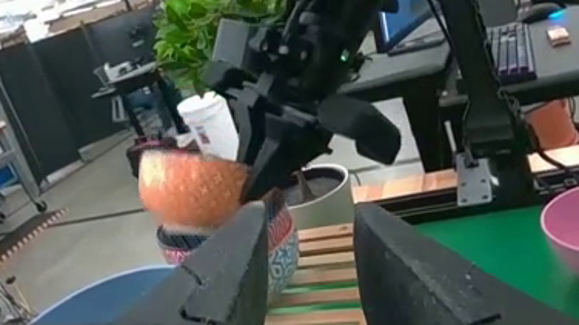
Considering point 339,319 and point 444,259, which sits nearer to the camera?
point 444,259

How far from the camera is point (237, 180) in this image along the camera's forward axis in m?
0.395

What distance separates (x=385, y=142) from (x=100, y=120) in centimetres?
529.8

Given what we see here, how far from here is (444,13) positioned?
65.0 centimetres

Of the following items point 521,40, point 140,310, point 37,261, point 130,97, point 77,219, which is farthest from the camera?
point 130,97

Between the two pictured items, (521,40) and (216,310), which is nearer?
(216,310)

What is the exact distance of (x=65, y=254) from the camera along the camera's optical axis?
11.699 feet

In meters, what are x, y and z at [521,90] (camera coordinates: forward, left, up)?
(1.070, -0.489, 0.154)

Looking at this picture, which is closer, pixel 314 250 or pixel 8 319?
pixel 314 250

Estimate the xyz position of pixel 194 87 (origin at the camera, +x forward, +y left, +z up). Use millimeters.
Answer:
(634, 122, 97)

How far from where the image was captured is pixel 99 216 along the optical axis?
4.062m

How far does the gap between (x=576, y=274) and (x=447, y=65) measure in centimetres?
68.6

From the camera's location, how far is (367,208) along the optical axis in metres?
0.103

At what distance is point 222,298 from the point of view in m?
0.066

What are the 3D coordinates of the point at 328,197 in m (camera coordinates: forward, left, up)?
(0.682, -0.052, -0.047)

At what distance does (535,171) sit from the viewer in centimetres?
80.1

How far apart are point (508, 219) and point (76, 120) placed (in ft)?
16.689

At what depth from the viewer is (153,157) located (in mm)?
393

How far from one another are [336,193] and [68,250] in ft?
11.215

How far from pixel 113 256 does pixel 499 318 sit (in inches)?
136.29

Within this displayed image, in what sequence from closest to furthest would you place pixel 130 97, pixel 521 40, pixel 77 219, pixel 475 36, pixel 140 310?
pixel 140 310 → pixel 475 36 → pixel 521 40 → pixel 77 219 → pixel 130 97

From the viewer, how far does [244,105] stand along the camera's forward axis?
15.84 inches

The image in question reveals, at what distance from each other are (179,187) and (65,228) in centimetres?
412.3
